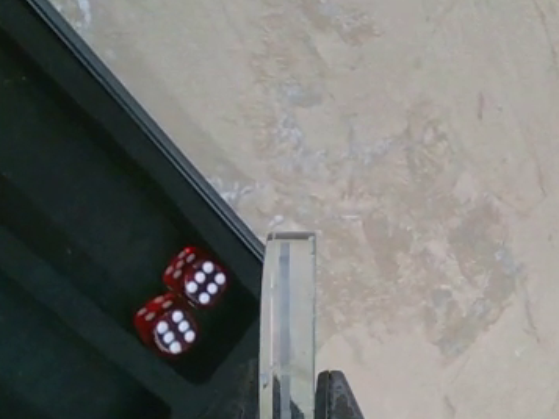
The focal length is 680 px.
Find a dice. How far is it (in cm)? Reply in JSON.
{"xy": [194, 274], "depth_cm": 24.7}
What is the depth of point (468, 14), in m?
0.35
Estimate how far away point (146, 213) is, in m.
0.25
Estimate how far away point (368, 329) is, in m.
0.36
